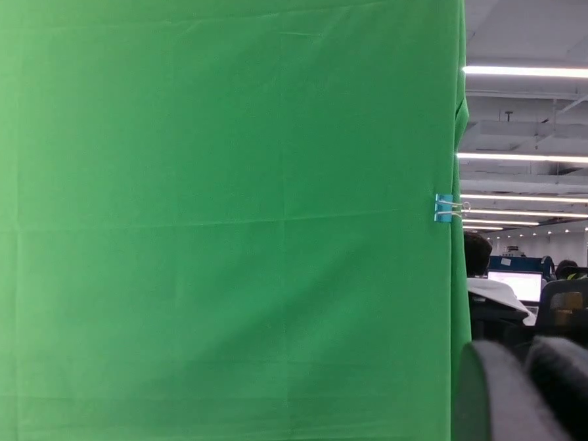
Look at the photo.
**how far away is the point at (414,304) from the camera in this shot**
69.3 cm

**How much more distant than the point at (586,335) is the point at (542,231)?**
456.6 cm

**Determine the distance from the point at (542,231) to the point at (64,130).**
650.8 cm

**Tell me the distance from the viewpoint to the point at (135,215).**
72.6 cm

